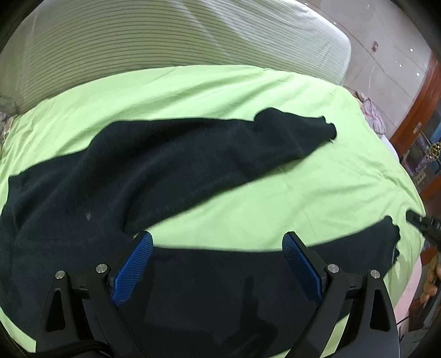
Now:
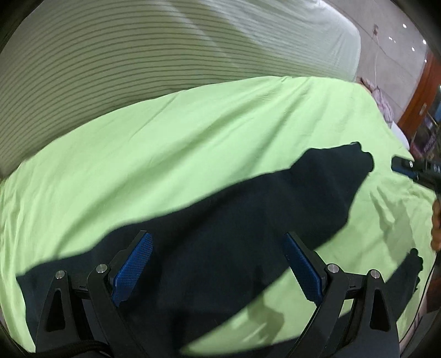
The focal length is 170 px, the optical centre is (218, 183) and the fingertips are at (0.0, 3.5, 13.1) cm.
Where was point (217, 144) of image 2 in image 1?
[200, 98]
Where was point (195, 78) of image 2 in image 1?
[192, 58]
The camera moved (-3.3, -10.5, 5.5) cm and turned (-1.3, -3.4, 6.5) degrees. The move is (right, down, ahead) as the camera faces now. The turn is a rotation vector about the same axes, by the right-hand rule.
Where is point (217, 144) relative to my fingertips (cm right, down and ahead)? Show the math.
Match in image 1: (200, 98)
Lens distortion: too large to triangulate
Estimated depth: about 22.0 cm
Right of the camera: about 0.0 cm
Down from the camera: about -5.2 cm
Offset = (right, down, depth) - fingertips = (0.0, -5.2, 22.0) - (0.0, 3.5, 13.1) = (0.0, -8.7, 8.9) cm
Would the fingertips close on that exact spot? no
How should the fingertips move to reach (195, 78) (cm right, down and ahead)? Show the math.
Match in image 1: (192, 58)
Lens distortion: too large to triangulate
Estimated depth: about 26.4 cm
Right of the camera: about -4.2 cm
Down from the camera: about -19.3 cm
Offset = (right, down, depth) - fingertips = (-4.2, -19.3, 26.4) - (0.0, 3.5, 13.1) = (-4.2, -22.8, 13.3) cm
Would the fingertips close on that exact spot? no
